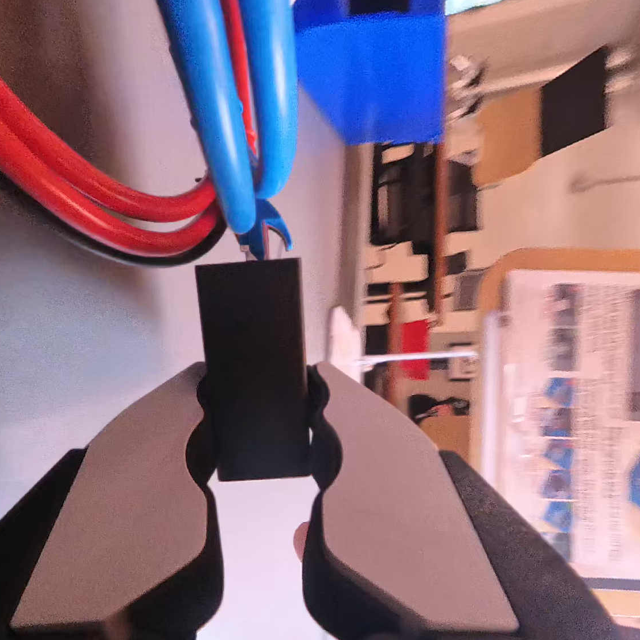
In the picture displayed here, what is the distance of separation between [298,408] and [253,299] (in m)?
0.027

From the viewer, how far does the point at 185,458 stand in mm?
85

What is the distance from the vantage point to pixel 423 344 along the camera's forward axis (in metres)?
1.894

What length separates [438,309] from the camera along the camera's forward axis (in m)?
2.121

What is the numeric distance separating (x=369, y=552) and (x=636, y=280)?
1.646ft

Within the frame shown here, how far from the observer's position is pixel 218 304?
101 mm

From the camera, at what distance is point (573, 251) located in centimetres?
48.4

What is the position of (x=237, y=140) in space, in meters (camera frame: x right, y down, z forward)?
(-0.015, -0.029, 0.081)

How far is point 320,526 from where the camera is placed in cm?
7.2

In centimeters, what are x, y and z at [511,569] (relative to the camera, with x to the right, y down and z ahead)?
(2.9, 3.9, 6.8)

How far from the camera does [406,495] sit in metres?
0.081

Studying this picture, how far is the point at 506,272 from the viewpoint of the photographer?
476 millimetres

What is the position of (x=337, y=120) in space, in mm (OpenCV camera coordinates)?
(11, -180, 477)

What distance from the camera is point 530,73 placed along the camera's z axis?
5176 mm
